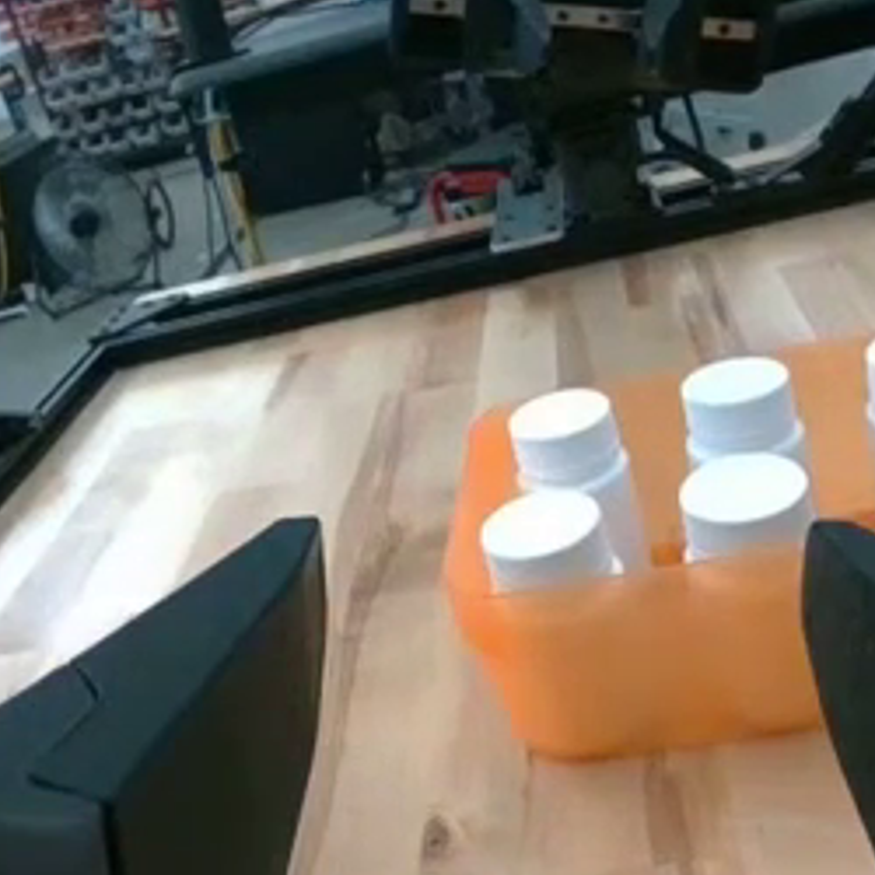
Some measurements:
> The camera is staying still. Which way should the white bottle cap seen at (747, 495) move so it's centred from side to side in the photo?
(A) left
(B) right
(A) left
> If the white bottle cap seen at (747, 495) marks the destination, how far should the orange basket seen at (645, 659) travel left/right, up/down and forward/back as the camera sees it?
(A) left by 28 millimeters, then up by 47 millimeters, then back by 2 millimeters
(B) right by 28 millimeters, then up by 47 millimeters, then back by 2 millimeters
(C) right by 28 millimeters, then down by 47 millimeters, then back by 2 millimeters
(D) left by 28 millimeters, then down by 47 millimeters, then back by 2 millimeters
(B) right by 28 millimeters, then up by 47 millimeters, then back by 2 millimeters
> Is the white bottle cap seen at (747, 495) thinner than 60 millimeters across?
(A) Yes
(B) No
(A) Yes
